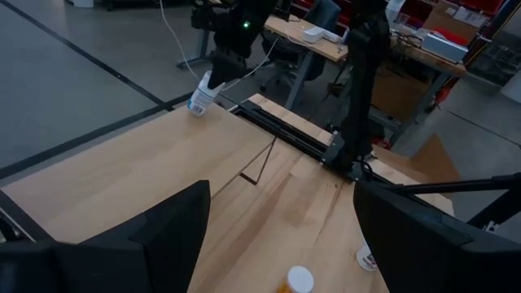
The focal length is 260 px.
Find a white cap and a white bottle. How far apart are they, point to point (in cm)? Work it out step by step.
White cap: pixel (301, 281), depth ~ 43.0 cm
White bottle: pixel (203, 96), depth ~ 50.1 cm
Difference across the image ~ 36.2 cm
Depth difference = 50.1 - 43.0 = 7.1 cm
Straight-line distance = sqrt(difference across the image**2 + depth difference**2) = sqrt(36.2**2 + 7.1**2) = 36.9 cm
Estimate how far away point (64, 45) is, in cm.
258.6
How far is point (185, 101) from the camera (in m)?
2.466
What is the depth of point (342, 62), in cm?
209.2
